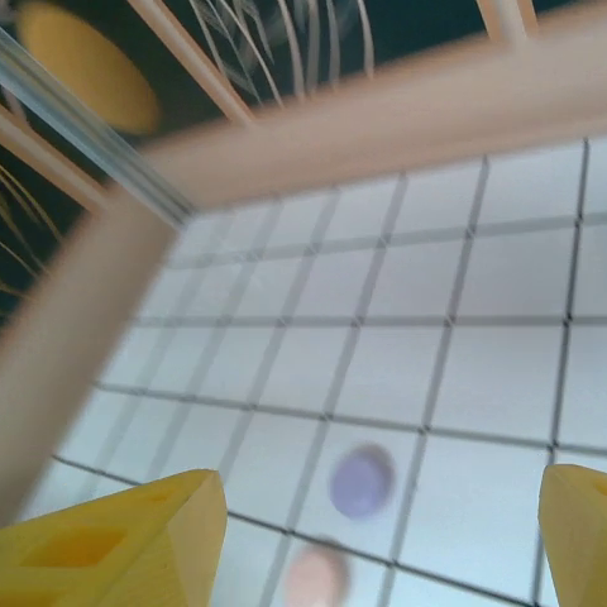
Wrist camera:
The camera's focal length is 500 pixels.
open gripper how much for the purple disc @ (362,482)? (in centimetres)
around 5 centimetres
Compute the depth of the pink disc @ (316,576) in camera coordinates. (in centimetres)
around 37 centimetres
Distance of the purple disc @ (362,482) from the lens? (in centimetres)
around 38 centimetres
